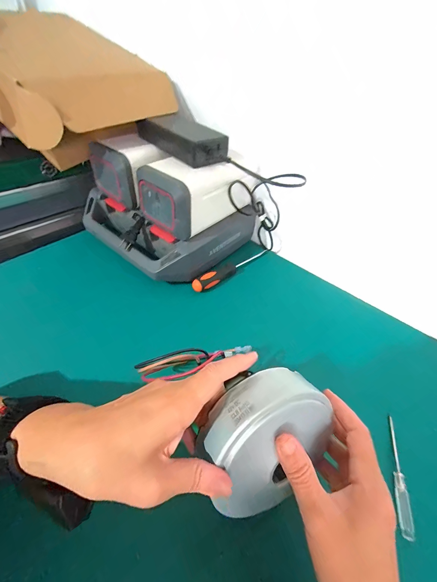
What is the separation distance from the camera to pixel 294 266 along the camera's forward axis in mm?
506

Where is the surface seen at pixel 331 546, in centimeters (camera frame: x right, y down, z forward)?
(7.0, 16.0, 15.6)

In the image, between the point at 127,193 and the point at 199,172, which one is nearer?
the point at 199,172

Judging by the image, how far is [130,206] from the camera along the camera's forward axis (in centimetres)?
45.7

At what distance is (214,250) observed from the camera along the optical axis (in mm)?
443

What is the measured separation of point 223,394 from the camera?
209 millimetres

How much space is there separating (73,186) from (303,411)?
0.587 m

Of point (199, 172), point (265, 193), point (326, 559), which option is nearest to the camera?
point (326, 559)

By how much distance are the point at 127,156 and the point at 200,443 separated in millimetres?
412

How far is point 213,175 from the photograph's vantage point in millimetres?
386

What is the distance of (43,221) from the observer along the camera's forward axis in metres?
0.535

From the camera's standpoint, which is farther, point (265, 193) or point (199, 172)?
point (265, 193)

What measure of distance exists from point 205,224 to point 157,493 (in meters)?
0.354

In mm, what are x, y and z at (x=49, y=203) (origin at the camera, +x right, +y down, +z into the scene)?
(-355, -185, 523)

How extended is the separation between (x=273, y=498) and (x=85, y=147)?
534 mm

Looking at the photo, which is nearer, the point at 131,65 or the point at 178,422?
the point at 178,422

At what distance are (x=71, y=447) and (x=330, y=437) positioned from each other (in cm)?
22.6

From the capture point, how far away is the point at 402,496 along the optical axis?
255mm

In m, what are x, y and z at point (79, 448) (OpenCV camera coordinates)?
(-0.090, 0.101, 0.161)

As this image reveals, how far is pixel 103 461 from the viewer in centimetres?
15.2

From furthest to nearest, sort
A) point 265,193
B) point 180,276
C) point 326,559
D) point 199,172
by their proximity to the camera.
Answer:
point 265,193 > point 180,276 > point 199,172 > point 326,559

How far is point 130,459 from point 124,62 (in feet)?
1.644

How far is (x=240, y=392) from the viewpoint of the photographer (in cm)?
20.4
